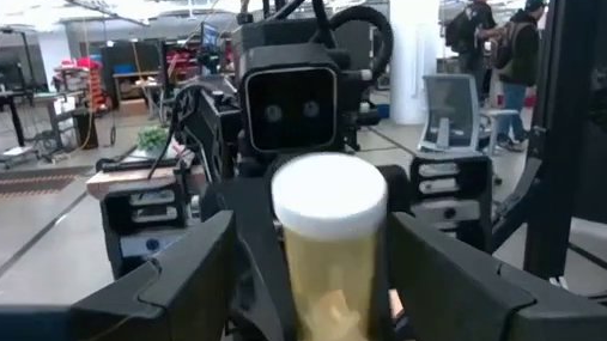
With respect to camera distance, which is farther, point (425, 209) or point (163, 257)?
point (425, 209)

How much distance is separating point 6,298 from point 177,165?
145.2cm

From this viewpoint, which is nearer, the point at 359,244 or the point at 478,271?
the point at 478,271

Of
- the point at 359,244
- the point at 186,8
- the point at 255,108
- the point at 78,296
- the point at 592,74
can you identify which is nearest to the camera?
the point at 359,244

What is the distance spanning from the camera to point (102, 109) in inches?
190.33

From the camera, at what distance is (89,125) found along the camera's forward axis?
472.5cm

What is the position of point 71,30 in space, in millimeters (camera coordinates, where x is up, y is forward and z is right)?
(1677, 4438, -2781)

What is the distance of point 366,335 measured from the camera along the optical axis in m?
0.112

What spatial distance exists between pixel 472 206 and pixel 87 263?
2.582 metres

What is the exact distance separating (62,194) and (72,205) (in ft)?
1.225

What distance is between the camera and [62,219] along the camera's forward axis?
2936 mm

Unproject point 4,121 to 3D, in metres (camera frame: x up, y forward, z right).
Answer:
(0.604, 4.543, -3.693)

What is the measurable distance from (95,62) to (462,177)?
531.4 centimetres

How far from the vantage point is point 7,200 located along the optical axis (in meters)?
3.389

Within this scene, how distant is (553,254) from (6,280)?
2.677 meters

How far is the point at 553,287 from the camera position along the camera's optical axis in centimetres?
6.8

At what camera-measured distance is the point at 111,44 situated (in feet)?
15.172

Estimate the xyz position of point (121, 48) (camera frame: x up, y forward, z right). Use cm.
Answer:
(151.9, 466.3, -226.5)

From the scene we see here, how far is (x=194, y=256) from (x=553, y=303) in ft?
0.202

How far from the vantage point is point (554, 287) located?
0.068 metres

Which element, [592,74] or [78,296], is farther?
[78,296]

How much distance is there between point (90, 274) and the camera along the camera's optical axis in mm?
2179

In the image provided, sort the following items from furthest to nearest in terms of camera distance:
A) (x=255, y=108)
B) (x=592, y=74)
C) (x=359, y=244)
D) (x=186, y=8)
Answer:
(x=186, y=8) → (x=592, y=74) → (x=255, y=108) → (x=359, y=244)
